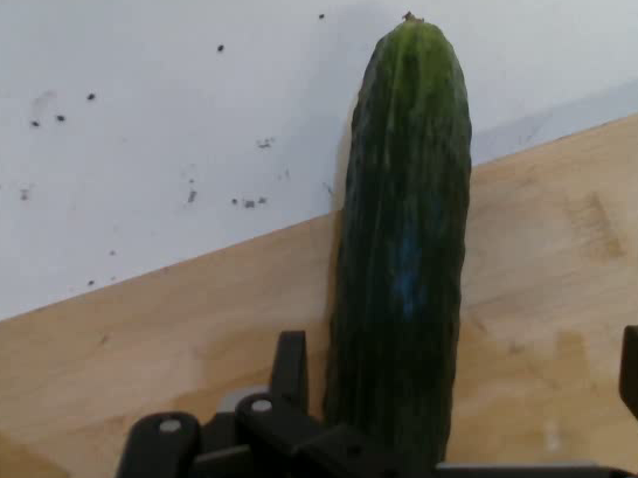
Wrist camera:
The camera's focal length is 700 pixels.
the surface at <171, 129> camera depth	11.5 inches
measured distance the long dark green cucumber at <404, 241> to the surface at <40, 122>	6.8 inches
depth of the long dark green cucumber at <404, 241>	8.5 inches
the surface at <173, 383> camera range	10.1 inches
